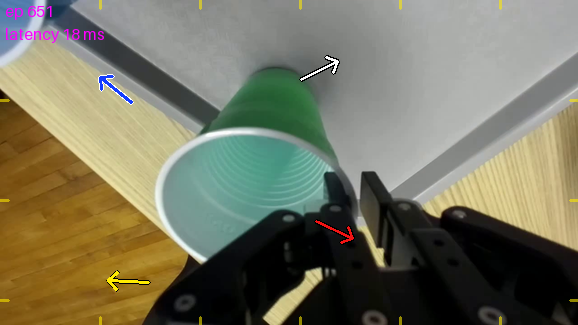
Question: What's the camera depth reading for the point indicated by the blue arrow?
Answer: 0.248 m

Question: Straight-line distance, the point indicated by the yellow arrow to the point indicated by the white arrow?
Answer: 1.840 m

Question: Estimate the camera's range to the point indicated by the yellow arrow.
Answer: 1.652 m

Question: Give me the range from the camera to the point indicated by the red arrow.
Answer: 0.099 m

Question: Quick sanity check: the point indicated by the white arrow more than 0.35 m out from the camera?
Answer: Nope

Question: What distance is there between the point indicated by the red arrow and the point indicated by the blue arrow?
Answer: 0.236 m

